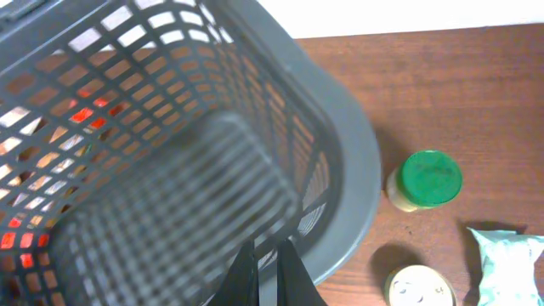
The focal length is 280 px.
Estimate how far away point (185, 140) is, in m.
0.449
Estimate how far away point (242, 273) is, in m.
0.069
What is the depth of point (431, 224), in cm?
38.3
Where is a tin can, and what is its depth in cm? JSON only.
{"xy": [416, 289], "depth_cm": 33.4}
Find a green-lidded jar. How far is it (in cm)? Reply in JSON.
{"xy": [425, 178], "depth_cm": 32.2}
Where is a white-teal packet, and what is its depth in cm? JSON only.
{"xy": [510, 263], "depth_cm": 32.8}
